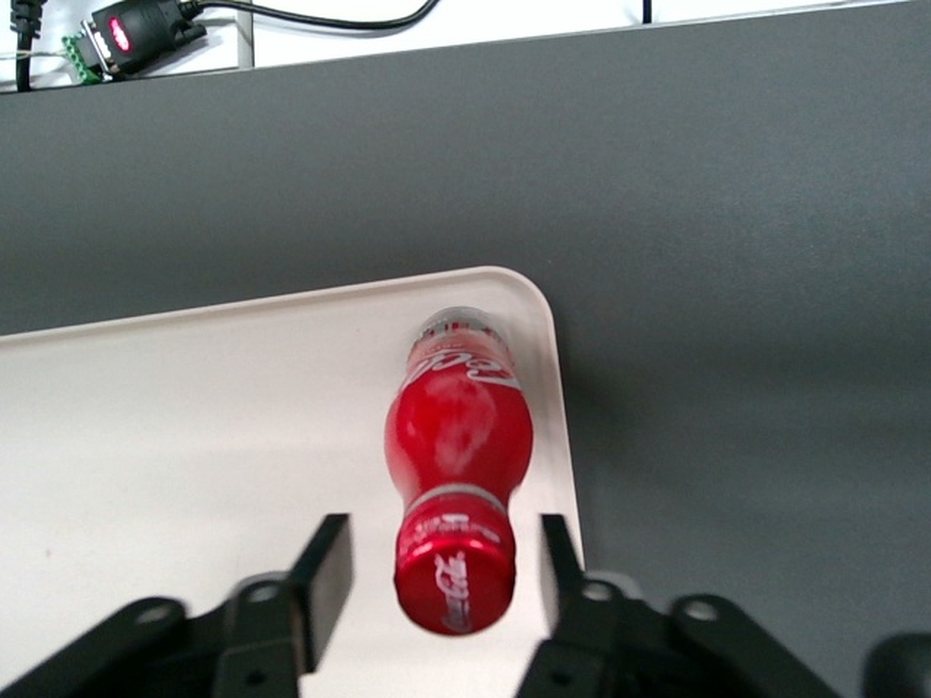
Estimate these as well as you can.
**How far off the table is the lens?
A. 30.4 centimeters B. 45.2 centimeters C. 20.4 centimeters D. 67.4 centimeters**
A

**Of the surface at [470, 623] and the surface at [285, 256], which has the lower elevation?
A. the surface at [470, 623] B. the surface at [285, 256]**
B

